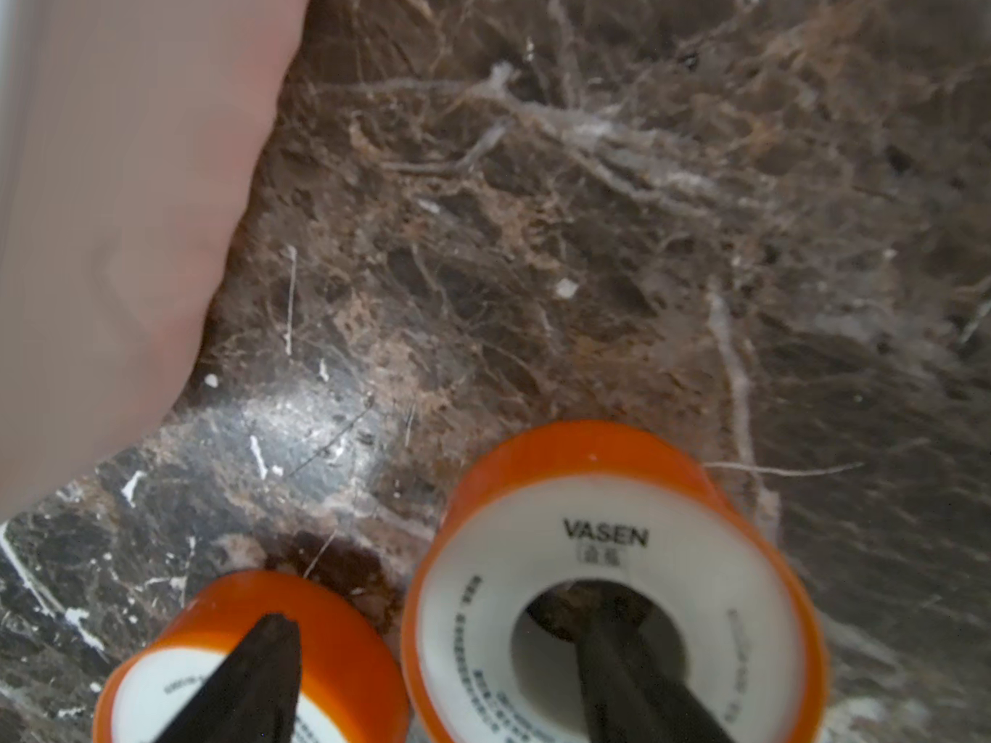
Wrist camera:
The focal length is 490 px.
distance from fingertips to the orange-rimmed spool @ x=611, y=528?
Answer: 0.041 meters
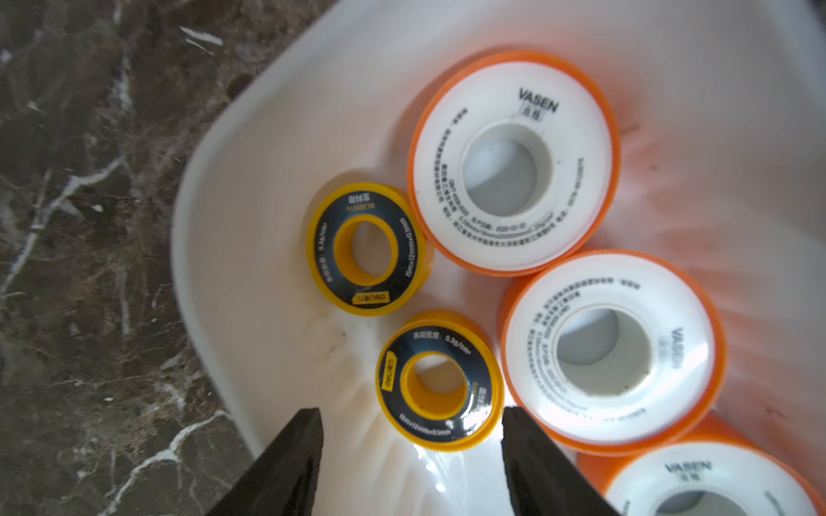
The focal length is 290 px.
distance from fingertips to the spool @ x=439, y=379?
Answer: 0.050 meters
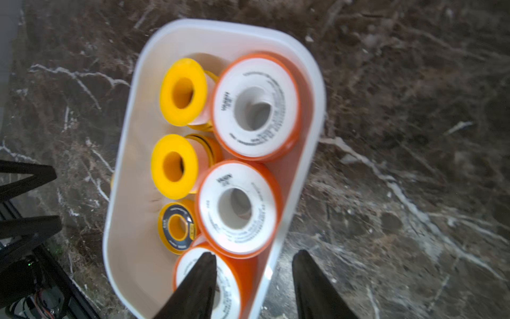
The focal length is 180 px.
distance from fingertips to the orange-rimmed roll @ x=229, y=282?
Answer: 0.070 meters
